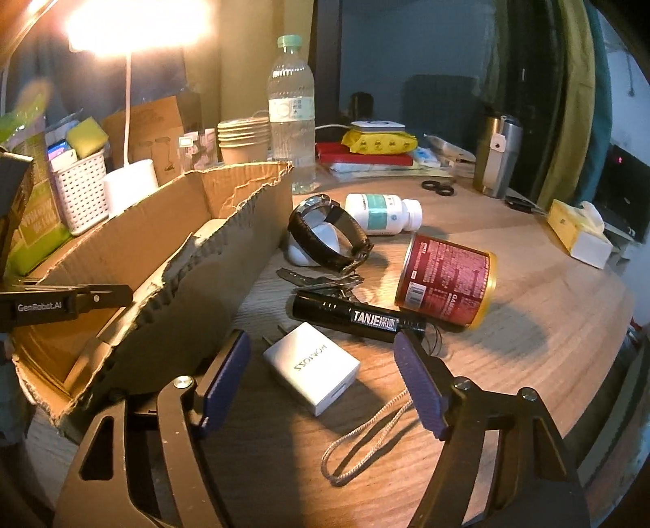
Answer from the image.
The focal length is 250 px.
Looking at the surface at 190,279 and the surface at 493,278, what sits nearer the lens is the surface at 190,279.
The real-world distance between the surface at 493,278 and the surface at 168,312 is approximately 175 millimeters.
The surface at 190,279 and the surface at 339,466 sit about 117 millimeters from each other.
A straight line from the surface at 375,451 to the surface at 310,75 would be 382 millimeters long.
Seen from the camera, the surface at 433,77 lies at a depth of 554 millimeters.
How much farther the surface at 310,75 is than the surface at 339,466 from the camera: 166 millimeters.
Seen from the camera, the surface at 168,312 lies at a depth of 93 millimeters.
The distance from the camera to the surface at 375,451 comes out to 98 millimeters.
